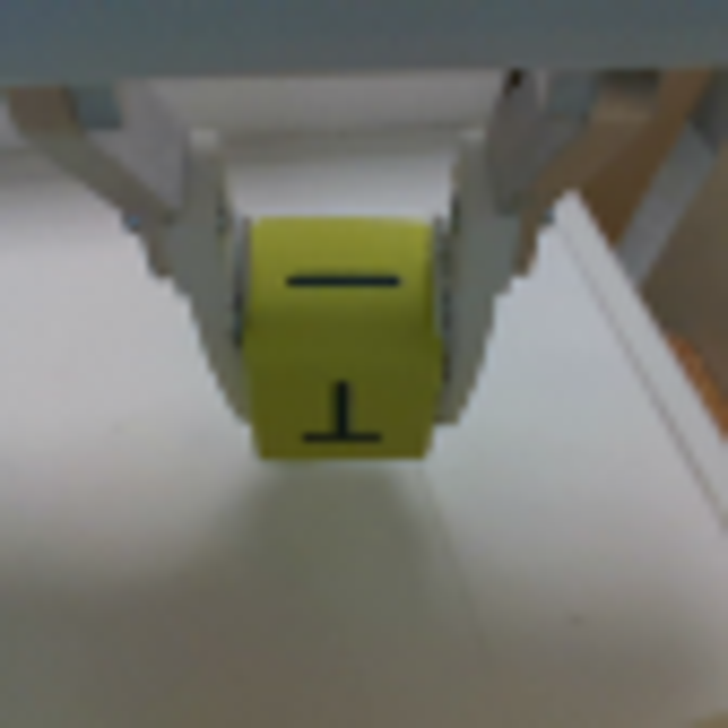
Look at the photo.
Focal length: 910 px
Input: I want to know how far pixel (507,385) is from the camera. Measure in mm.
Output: I'd estimate 255 millimetres.
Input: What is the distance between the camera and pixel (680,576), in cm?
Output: 22.5 centimetres from the camera.
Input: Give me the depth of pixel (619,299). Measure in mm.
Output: It's 282 millimetres away.
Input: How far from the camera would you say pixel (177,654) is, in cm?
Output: The depth is 19.7 centimetres.
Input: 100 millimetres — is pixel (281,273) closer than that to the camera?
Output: no
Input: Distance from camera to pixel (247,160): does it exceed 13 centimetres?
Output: yes
